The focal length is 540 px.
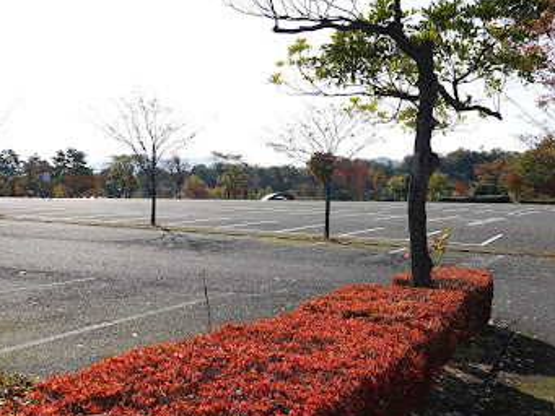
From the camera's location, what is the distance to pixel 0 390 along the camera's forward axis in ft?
15.3

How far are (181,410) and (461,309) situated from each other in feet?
12.2

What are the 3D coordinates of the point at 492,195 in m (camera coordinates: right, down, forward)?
(22.06, -1.16, 55.06)

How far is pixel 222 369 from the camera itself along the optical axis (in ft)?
11.4

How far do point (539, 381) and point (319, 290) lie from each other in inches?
190

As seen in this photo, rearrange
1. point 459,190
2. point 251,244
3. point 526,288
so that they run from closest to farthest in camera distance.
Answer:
point 526,288 → point 251,244 → point 459,190

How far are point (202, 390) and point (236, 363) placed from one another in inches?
19.7

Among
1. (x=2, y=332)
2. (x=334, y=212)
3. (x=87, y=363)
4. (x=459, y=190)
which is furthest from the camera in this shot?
(x=459, y=190)

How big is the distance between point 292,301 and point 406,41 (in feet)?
13.9

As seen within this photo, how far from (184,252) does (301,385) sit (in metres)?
11.9

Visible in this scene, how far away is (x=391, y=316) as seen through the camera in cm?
490

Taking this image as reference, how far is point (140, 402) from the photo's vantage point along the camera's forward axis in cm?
289

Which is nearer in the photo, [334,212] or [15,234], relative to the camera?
[15,234]

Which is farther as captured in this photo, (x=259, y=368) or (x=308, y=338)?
(x=308, y=338)

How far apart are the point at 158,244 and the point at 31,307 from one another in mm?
8474

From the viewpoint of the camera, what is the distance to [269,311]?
8.00 metres

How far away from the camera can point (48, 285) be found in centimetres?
995

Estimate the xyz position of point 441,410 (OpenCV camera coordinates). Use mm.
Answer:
(1402, 1727, 4413)

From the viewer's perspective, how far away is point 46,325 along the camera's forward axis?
7.08 meters

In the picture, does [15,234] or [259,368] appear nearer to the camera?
[259,368]

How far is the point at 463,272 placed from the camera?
7446 mm

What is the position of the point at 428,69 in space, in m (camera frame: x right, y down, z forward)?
(1.87, -1.69, 6.78)

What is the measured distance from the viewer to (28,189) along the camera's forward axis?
6685 cm
